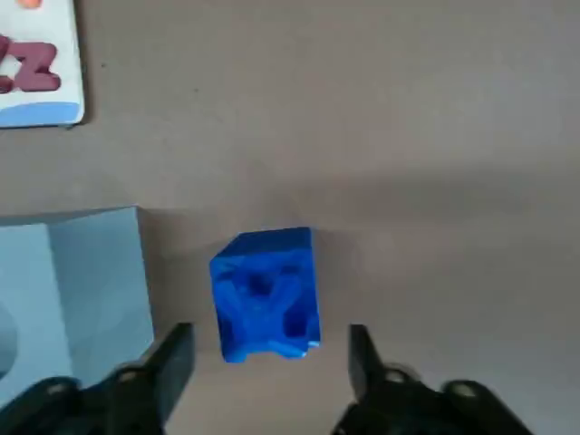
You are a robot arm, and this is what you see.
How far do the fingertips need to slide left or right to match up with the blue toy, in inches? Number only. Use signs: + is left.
0.1
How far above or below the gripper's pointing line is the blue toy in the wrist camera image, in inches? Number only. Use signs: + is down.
-0.9
